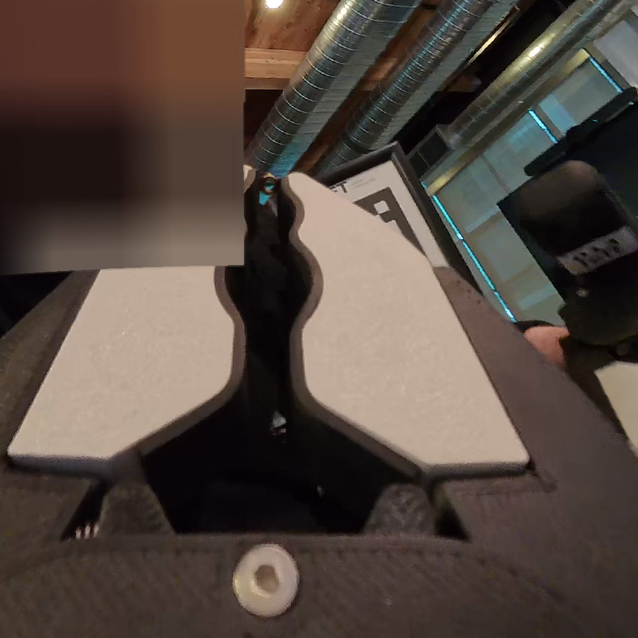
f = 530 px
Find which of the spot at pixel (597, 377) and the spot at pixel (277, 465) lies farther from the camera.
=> The spot at pixel (277, 465)
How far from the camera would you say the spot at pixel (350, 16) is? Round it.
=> 299 cm
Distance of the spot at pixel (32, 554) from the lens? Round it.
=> 6 cm
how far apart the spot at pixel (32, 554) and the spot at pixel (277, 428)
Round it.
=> 38 cm
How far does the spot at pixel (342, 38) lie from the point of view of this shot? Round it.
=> 311 cm
